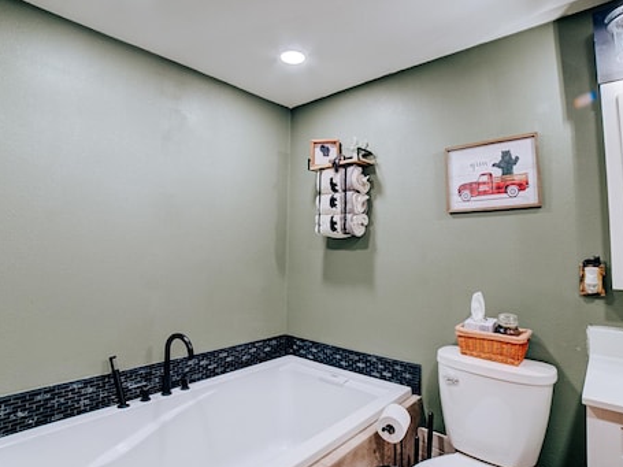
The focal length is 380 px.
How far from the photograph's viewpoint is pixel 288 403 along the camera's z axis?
8.22ft

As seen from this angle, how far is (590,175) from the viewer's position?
166 centimetres

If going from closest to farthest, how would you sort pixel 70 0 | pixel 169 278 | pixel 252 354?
pixel 70 0 < pixel 169 278 < pixel 252 354

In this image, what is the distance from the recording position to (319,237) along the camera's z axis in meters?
2.74

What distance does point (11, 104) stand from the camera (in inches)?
66.4

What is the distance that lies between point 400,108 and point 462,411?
1.71 meters

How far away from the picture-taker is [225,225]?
2.53 metres

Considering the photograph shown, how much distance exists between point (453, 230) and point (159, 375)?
183 cm

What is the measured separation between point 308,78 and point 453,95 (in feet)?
3.02

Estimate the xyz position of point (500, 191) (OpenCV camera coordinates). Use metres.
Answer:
(0.98, -0.22, 1.92)

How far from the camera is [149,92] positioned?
215 cm

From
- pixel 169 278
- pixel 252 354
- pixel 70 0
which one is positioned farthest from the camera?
pixel 252 354

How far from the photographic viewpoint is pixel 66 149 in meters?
1.84

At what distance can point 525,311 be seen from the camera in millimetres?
1831

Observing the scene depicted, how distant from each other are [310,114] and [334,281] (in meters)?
1.27

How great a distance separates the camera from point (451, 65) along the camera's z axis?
212 cm

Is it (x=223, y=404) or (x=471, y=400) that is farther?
(x=223, y=404)

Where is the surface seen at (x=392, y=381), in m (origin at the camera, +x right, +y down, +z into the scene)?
(0.49, 0.89, 2.30)

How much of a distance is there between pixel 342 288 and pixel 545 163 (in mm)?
1410

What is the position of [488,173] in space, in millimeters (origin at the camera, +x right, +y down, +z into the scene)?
(942, -323, 1961)

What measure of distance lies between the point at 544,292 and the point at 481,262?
1.05 ft

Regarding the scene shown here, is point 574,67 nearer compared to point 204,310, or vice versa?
point 574,67
